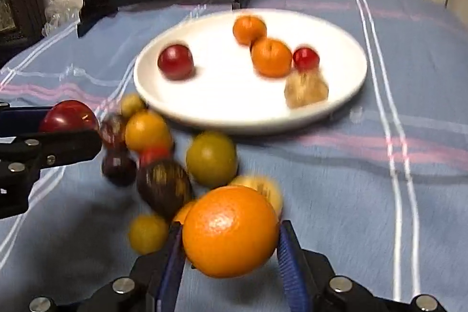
The small red fruit seen at (175, 59) less wide than 0.6 in? Return JSON.
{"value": false}
The red cherry tomato seen at (71, 113) and the white plate seen at (225, 96): distance (inches)? Return JSON.
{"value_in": 6.8}
Which is farther away in this picture, the red cherry tomato seen at (71, 113) or the small red fruit seen at (175, 59)? Return JSON.
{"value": "small red fruit"}
